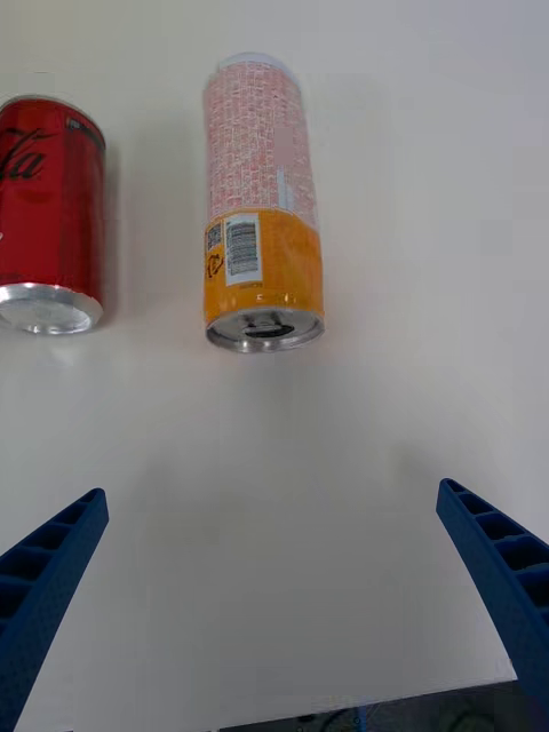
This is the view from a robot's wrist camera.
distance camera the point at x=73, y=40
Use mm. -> approx. 289 mm
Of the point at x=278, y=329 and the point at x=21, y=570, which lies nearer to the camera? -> the point at x=21, y=570
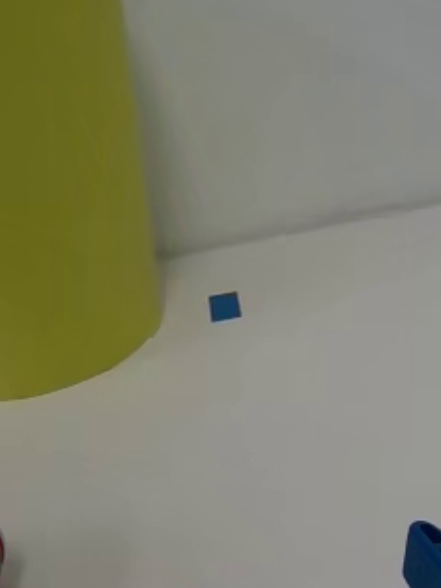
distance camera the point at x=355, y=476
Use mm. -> approx. 311 mm
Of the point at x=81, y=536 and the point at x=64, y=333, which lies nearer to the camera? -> the point at x=81, y=536
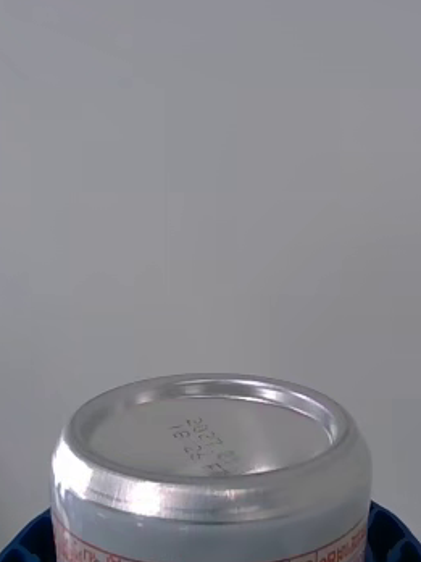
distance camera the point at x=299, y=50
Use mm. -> approx. 261 mm
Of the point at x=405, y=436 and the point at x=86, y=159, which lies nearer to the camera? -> the point at x=405, y=436
